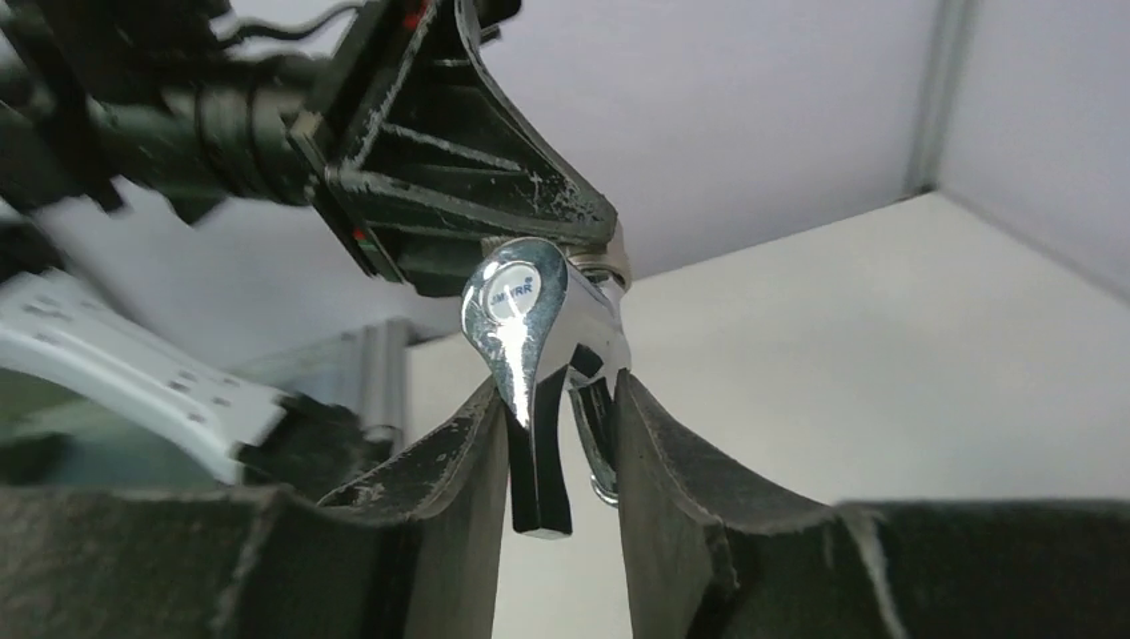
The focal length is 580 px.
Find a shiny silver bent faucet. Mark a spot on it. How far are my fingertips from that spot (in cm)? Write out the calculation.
Where the fingertips would meet: at (563, 384), depth ≈ 14.9 cm
Shiny silver bent faucet: at (543, 329), depth ≈ 12.2 cm
Ahead = object depth - fingertip depth = 12.2 - 14.9 = -2.7 cm
Right of the fingertips ≈ -0.4 cm
Down from the fingertips ≈ -1.5 cm
Distance = √(ahead² + right² + down²) = √((-2.7)² + (-0.4)² + (-1.5)²) = 3.1 cm
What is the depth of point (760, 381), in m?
0.553
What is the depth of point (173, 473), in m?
0.608
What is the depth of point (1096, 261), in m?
0.581
